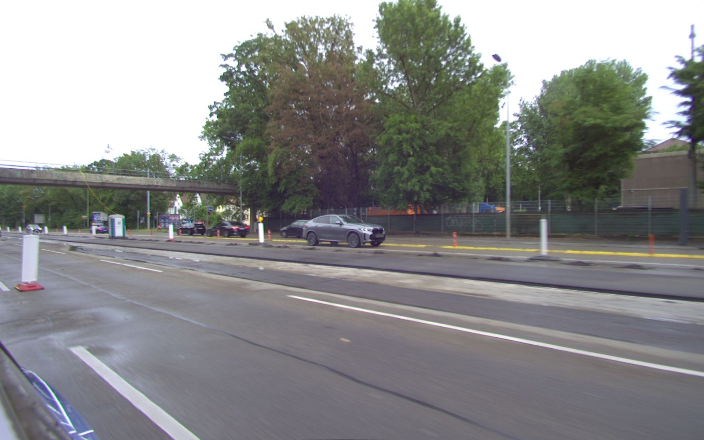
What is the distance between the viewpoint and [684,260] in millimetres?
11087

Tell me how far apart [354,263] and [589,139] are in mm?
17071

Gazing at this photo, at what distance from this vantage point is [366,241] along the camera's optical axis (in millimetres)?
19018

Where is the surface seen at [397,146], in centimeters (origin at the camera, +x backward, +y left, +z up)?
(-2761, -386, 529)

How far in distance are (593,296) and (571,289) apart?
1.82 feet

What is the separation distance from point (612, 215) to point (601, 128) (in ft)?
16.9

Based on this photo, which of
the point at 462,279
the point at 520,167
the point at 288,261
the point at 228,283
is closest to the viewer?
the point at 462,279

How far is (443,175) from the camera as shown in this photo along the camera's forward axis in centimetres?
2791

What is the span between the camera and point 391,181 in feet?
98.6

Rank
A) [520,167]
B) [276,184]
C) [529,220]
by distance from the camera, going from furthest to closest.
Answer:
[520,167]
[276,184]
[529,220]

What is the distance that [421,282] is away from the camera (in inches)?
356

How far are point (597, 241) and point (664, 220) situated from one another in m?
3.50

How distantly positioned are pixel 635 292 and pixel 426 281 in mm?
4116

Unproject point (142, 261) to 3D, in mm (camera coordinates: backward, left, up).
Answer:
(-16965, 9448, -1927)

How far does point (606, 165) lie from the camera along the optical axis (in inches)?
811

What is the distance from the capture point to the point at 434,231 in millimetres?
28911

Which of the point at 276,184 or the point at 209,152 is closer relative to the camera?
the point at 276,184

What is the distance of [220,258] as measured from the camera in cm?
1670

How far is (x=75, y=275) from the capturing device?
1232 centimetres

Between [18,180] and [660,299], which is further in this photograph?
[18,180]

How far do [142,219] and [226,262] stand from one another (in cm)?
6326

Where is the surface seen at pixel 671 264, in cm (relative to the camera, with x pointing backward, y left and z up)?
(-1048, -930, -127)

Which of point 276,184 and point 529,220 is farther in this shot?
point 276,184
